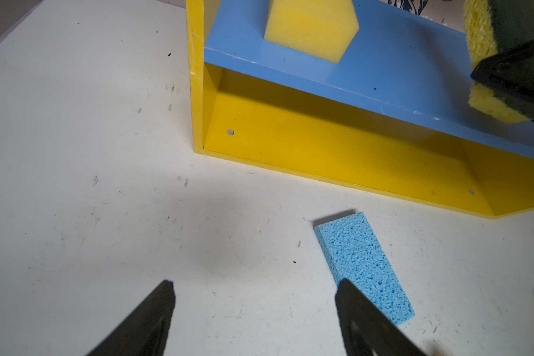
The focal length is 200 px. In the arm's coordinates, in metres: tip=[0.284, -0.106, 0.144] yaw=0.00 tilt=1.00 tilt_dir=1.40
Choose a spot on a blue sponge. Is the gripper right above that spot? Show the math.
Blue sponge: at (357, 260)
Spot straight below the gripper: (222, 291)
Error right in the picture ~ 0.159 m
Error up in the picture ~ 0.030 m
Picture right, in the arm's axes = (cos(yaw), sin(yaw)) = (cos(0.00), sin(0.00)) = (1.000, 0.000)
Picture up, in the arm's axes = (-sin(yaw), cos(yaw)) = (0.000, 1.000)
Move = error right * picture right + error up * picture up = 0.159 * (1.000, 0.000) + 0.030 * (0.000, 1.000) = (0.159, 0.030) m
Target = tip + move = (0.284, -0.106) + (0.159, 0.030) = (0.443, -0.076) m
Distance to move = sqrt(0.159**2 + 0.030**2) = 0.162 m
Lined up (within 0.02 m)? 0.162 >= 0.02, so no
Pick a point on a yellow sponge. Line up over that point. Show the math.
Yellow sponge: at (311, 26)
Spot straight below the gripper: (222, 291)
Error right in the picture ~ 0.041 m
Error up in the picture ~ 0.173 m
Picture right, in the arm's axes = (cos(yaw), sin(yaw)) = (cos(0.00), sin(0.00)) = (1.000, 0.000)
Picture up, in the arm's axes = (-sin(yaw), cos(yaw)) = (0.000, 1.000)
Move = error right * picture right + error up * picture up = 0.041 * (1.000, 0.000) + 0.173 * (0.000, 1.000) = (0.041, 0.173) m
Target = tip + move = (0.284, -0.106) + (0.041, 0.173) = (0.325, 0.067) m
Distance to move = sqrt(0.041**2 + 0.173**2) = 0.178 m
Lined up already (within 0.02 m)? 0.178 >= 0.02, so no
